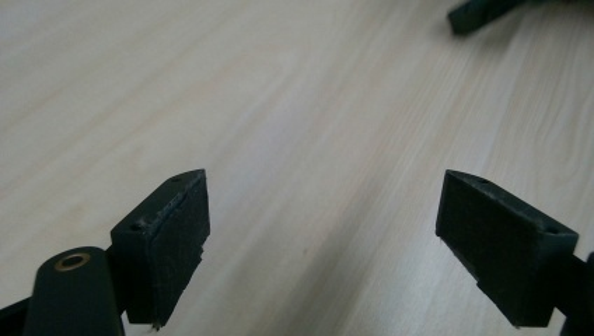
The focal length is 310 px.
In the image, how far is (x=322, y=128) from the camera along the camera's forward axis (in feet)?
0.551

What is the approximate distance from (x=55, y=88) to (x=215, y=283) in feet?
0.463

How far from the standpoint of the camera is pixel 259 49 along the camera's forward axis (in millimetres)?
192

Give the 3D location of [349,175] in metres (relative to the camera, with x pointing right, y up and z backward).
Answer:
(0.027, -0.004, -0.156)

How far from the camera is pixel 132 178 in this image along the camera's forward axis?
14.7cm

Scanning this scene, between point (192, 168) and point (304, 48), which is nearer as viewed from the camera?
point (192, 168)

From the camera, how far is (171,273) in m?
0.073

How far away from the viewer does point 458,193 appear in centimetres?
8.6

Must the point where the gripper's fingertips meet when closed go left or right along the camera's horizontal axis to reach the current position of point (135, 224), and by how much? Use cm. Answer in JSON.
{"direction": "left", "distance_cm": 4.5}

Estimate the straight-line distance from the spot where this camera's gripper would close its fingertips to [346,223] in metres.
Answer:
0.039

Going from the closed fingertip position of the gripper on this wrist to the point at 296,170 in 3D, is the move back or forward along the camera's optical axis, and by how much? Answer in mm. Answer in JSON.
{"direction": "forward", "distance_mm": 42}

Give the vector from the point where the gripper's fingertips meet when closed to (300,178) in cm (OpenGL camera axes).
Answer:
(-0.8, 0.2, -4.0)

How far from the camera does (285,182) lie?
15.2 centimetres

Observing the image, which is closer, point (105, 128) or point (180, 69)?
point (105, 128)

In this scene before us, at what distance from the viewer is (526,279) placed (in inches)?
2.58

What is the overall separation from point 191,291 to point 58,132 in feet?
0.359

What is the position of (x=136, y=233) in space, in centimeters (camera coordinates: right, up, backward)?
(-3.3, -1.3, -6.3)

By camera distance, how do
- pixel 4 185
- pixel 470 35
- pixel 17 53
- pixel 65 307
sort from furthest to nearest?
pixel 470 35
pixel 17 53
pixel 4 185
pixel 65 307

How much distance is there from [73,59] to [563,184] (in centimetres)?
28.4

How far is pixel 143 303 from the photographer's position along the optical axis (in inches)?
2.61

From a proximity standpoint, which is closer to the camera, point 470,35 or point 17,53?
point 17,53

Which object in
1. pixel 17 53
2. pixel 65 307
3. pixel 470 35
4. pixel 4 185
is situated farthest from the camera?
pixel 470 35

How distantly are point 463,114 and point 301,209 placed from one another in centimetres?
11.4

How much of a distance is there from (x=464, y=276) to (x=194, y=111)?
15.8cm

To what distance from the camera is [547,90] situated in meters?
0.192

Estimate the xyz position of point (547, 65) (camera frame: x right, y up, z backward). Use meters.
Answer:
(0.168, 0.069, -0.202)

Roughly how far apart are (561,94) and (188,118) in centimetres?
22.8
